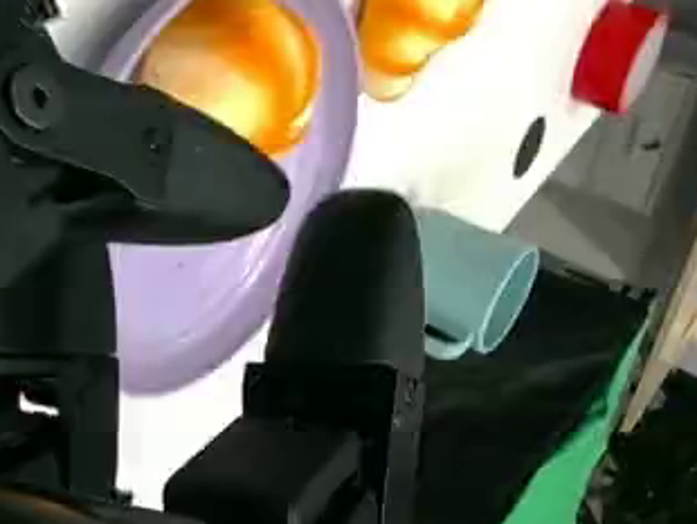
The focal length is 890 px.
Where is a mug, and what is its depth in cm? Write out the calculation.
Location: (477, 268)
Edge pixels: (477, 228), (485, 351)
Size in pixels = sqrt((485 - 477)^2 + (351 - 228)^2) = 123 px
Physical size ≈ 7.9 cm
Distance = focal length * physical size / size in pixels = 890 * 7.9 / 123 = 57.2 cm
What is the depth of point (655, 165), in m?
2.065
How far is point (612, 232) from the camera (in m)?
2.201
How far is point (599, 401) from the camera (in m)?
1.061
